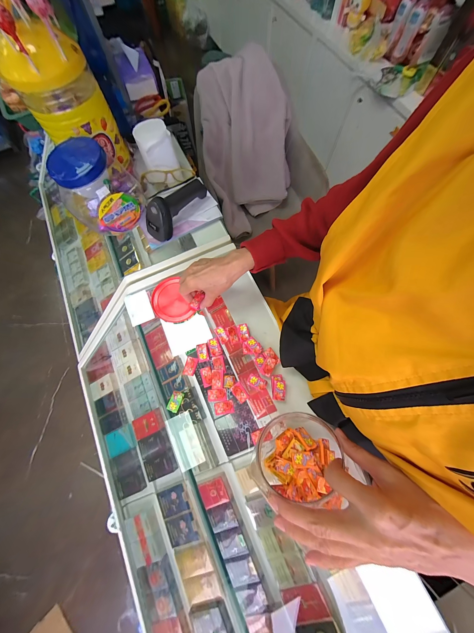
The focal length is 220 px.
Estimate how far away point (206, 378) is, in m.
0.413
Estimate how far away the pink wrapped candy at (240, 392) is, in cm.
40.1
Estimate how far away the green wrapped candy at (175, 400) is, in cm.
40.4
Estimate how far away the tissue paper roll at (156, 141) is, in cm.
52.7
